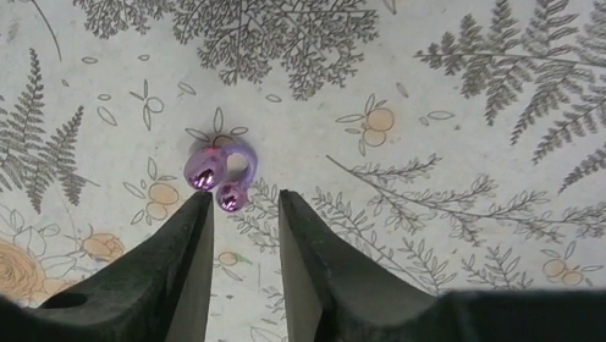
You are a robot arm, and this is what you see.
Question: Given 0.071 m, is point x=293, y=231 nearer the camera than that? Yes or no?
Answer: no

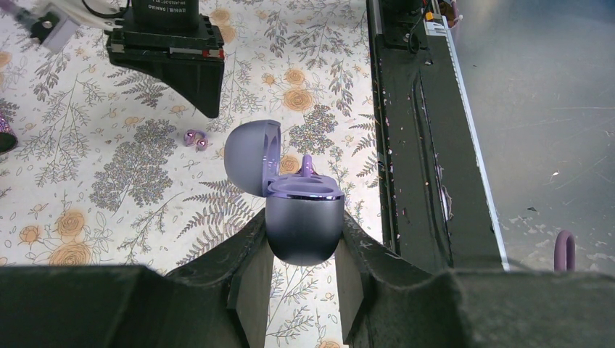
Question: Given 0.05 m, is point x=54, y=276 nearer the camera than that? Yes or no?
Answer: yes

